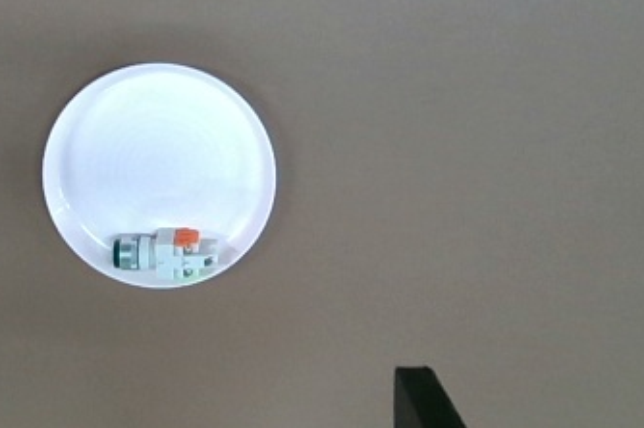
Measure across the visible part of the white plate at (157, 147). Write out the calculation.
True size: about 18.3 cm
Edge pixels: (43, 175), (274, 175)
Size in pixels = 274 - 43 = 231 px
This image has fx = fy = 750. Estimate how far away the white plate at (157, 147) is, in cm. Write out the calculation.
Distance from the camera = focal length * true size / size in pixels = 750 * 18.3 / 231 = 59.4 cm
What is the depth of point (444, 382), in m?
0.639
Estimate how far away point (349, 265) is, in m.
0.619
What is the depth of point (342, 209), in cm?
61.0
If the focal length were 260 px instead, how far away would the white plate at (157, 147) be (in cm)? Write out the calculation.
Distance from the camera = focal length * true size / size in pixels = 260 * 18.3 / 231 = 20.6 cm
